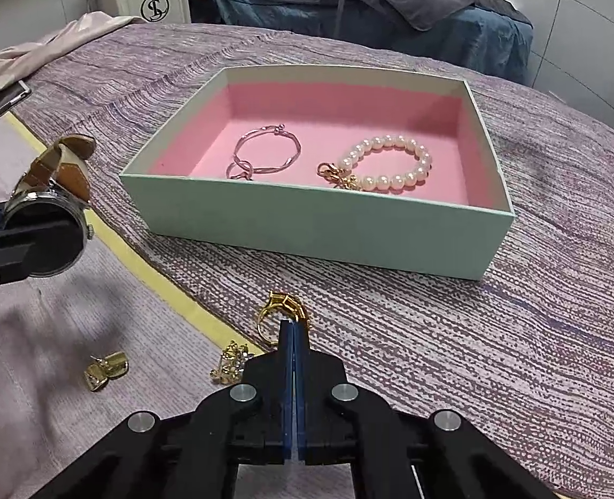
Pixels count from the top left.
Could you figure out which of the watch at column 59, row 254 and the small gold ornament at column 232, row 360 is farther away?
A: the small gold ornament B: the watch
A
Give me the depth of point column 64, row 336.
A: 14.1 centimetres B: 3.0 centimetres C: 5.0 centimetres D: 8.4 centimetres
A
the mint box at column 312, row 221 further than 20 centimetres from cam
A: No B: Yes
A
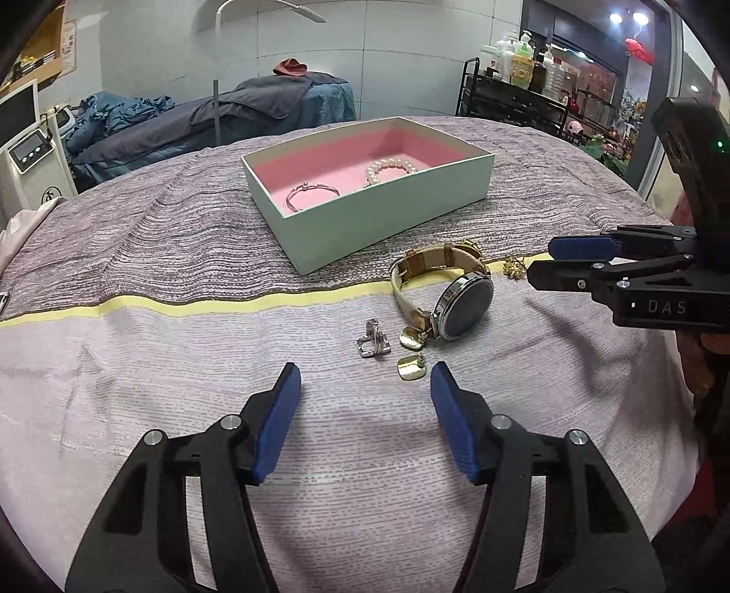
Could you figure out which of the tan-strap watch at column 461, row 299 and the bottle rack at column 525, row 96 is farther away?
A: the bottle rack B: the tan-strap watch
A
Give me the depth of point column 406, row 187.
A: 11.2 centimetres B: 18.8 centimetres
B
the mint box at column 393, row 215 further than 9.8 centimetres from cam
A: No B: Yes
B
